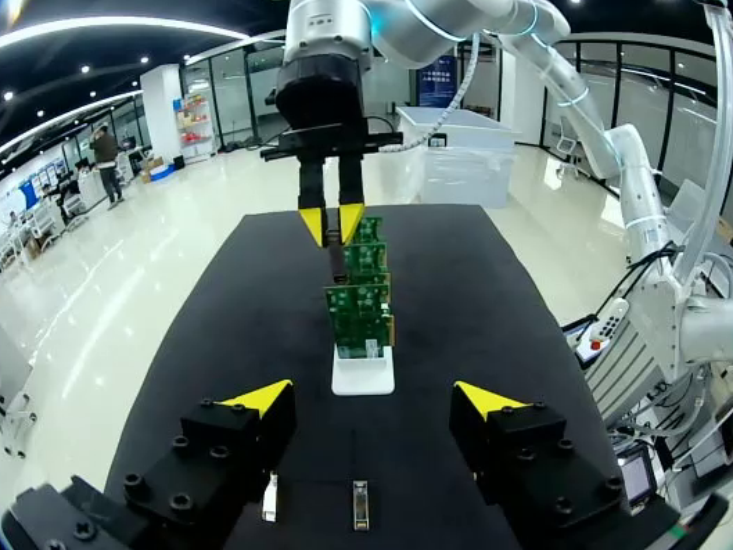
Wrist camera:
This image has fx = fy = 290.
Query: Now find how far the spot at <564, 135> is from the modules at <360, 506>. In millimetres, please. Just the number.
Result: 5366
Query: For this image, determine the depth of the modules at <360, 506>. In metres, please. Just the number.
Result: 0.231
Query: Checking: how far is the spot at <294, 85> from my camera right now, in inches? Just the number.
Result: 7.2
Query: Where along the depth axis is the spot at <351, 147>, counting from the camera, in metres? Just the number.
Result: 0.247
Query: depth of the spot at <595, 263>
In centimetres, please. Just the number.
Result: 176.0
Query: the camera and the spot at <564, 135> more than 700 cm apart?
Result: No
